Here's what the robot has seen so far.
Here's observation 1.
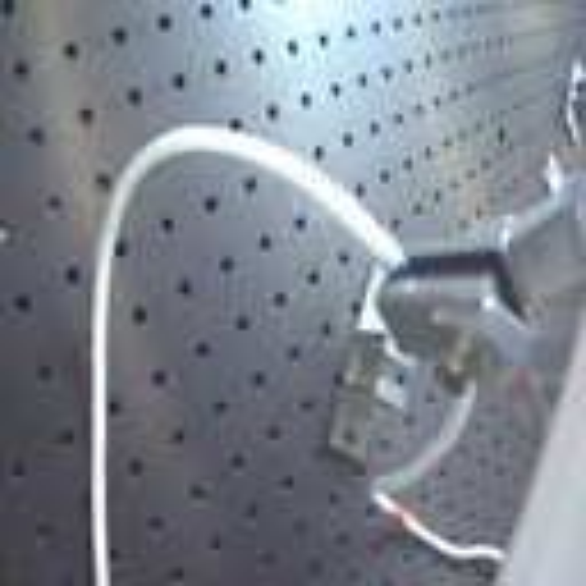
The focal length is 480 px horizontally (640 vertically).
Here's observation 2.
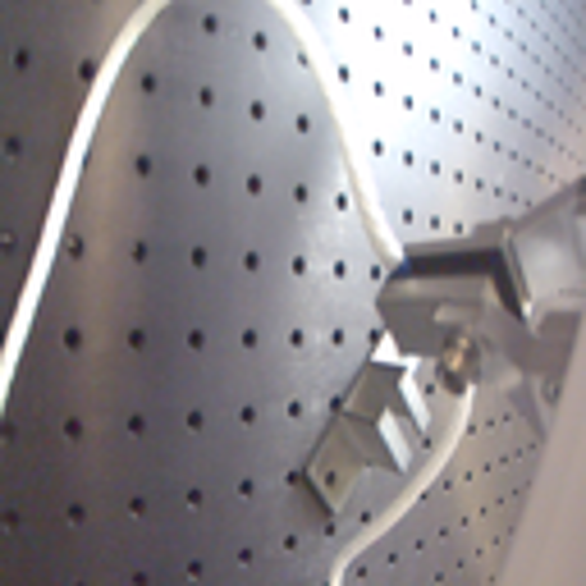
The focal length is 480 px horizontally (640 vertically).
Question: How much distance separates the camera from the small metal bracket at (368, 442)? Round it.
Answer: 0.23 m

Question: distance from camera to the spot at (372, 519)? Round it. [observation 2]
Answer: 0.25 m

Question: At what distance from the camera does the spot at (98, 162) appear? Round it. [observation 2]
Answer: 0.16 m

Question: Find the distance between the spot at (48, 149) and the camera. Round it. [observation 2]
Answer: 0.15 m

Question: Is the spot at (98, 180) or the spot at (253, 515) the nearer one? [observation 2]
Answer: The spot at (98, 180)

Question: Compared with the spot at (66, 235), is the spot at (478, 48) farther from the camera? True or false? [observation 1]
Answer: True

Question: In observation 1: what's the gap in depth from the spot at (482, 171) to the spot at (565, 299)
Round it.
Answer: 0.08 m

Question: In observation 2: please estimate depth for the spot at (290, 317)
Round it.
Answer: 0.22 m

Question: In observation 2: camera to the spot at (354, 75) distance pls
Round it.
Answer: 0.24 m

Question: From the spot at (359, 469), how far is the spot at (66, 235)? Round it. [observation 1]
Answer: 0.21 m

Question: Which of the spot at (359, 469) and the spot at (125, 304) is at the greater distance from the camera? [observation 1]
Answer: The spot at (359, 469)

